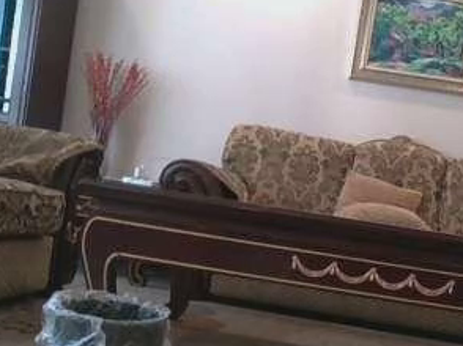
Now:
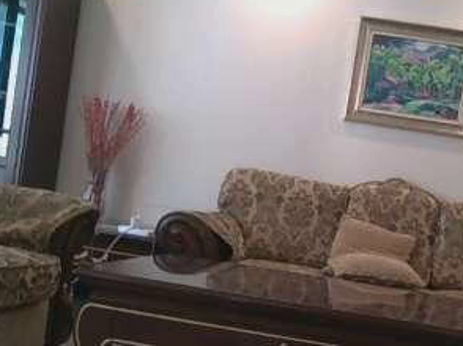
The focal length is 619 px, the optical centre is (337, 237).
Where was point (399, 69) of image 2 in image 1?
[404, 27]
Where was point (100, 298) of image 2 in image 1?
[106, 211]
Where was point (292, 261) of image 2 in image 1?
hidden
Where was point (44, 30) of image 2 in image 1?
out of view
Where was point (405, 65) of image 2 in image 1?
[411, 23]
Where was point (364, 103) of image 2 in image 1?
[369, 61]
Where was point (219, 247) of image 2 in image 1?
[224, 194]
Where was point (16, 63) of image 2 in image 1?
[19, 21]
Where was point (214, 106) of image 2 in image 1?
[218, 65]
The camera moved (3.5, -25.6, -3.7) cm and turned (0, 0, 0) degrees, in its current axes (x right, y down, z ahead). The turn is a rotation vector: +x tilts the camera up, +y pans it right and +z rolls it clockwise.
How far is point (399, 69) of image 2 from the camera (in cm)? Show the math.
Same point in image 1: (404, 27)
Lens distortion: small
Corrected for the turn = (404, 27) rotated by (0, 0, 0) degrees = (404, 27)
Disparity in y = 27 − 69 = -42 px
Pixels from centre = 27 − 237 = -210 px
Depth = (focal length × move down − pixels from centre × move ahead) / disparity = (619 × (-25.6) − (-210) × (-3.7)) / (-42) = (-15846.4 − 777) / (-42) = -16623.4 / (-42) = 395.8 cm
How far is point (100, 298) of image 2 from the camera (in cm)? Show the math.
Same point in image 1: (106, 211)
Lens distortion: small
Corrected for the turn = (106, 211) rotated by (0, 0, 0) degrees = (106, 211)
Disparity in y = 211 − 298 = -87 px
Pixels from centre = 211 − 237 = -26 px
Depth = (focal length × move down − pixels from centre × move ahead) / disparity = (619 × (-25.6) − (-26) × (-3.7)) / (-87) = (-15846.4 − 96.2) / (-87) = -15942.6 / (-87) = 183.2 cm
